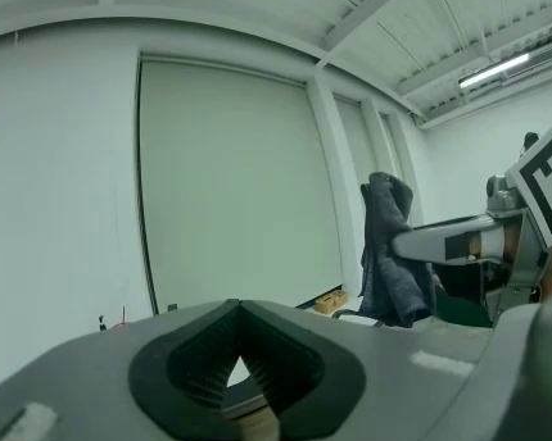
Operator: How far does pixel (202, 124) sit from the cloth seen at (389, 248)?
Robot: approx. 129.4 cm
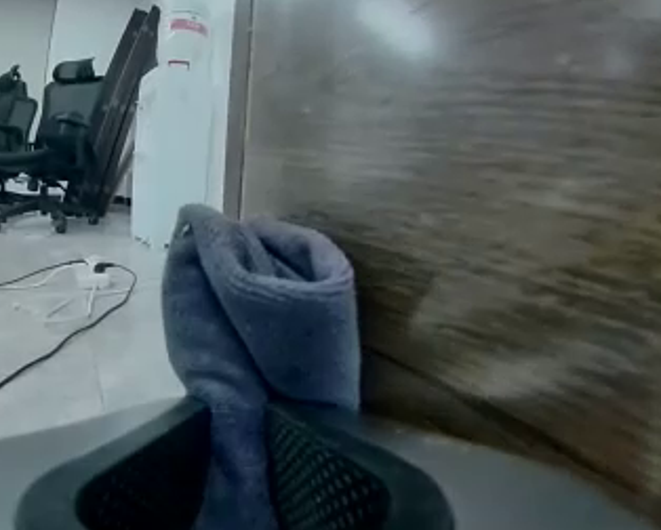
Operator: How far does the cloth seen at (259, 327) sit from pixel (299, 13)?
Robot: approx. 11.0 cm
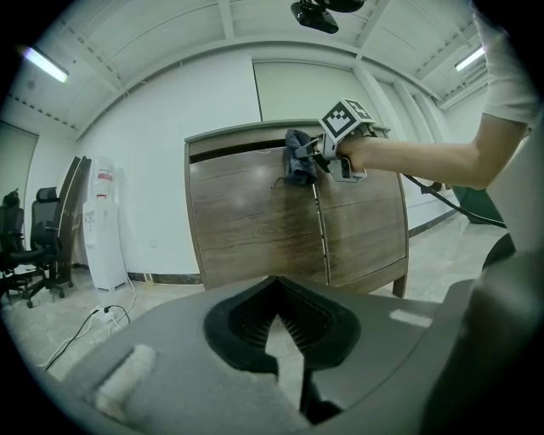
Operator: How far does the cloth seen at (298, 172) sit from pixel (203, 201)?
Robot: approx. 27.6 cm
